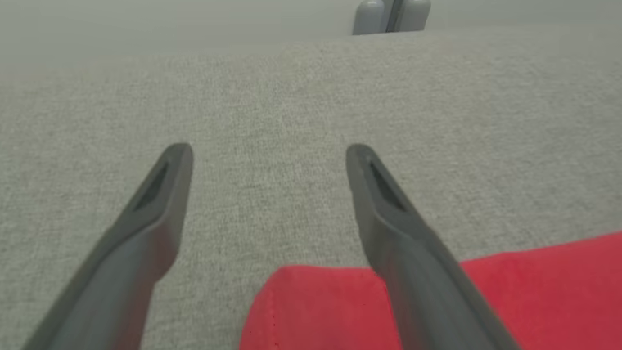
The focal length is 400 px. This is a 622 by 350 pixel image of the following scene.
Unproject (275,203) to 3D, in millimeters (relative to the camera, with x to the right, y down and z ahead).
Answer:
(-15, 12, 176)

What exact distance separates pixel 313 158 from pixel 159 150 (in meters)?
0.075

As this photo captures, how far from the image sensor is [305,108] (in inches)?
8.63

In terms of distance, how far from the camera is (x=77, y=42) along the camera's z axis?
1.654ft

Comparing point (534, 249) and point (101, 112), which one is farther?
point (101, 112)

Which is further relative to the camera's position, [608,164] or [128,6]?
[128,6]

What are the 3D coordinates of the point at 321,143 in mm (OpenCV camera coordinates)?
(5, -16, 201)

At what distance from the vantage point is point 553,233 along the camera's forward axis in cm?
17.3

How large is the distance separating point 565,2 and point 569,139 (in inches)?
21.68

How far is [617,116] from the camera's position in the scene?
0.225m

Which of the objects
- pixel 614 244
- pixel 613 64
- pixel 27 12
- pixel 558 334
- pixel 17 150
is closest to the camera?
pixel 558 334

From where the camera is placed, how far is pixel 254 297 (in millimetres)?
147

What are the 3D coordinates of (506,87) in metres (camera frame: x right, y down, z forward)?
(0.115, -0.052, 0.239)

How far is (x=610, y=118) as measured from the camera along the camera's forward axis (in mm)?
224

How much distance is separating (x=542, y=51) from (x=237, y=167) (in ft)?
0.732

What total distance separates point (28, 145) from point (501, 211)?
226mm

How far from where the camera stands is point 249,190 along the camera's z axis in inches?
7.05

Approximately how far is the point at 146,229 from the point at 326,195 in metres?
0.112

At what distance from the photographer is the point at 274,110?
217 mm

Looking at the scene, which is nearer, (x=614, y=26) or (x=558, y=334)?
(x=558, y=334)

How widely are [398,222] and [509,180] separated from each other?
13.1 centimetres

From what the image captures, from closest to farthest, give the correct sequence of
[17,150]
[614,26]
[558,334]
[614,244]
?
[558,334] → [614,244] → [17,150] → [614,26]

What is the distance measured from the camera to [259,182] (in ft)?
0.599
